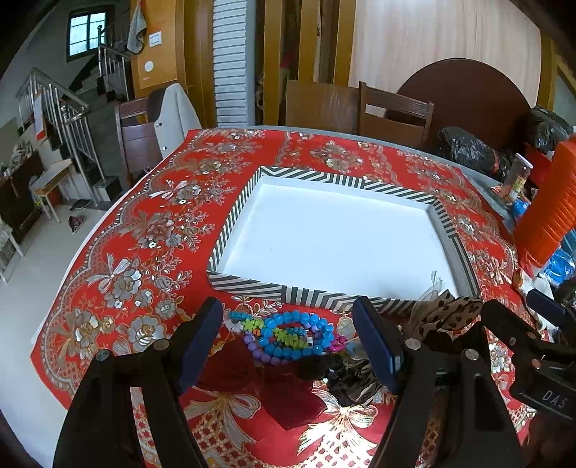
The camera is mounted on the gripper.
Q: what's the real distance the shallow tray located at x=252, y=284 to the dark red ribbon bow located at x=288, y=400
(in cm) No need to be exact.
A: 11 cm.
Q: what's the real distance the spot at pixel x=454, y=286 to the spot at pixel x=378, y=342
(in cm) No need to be exact.
A: 27 cm.
Q: what's the real distance the spot at pixel x=282, y=109 to the spot at pixel x=470, y=164
(in cm) No need to be exact.
A: 96 cm.
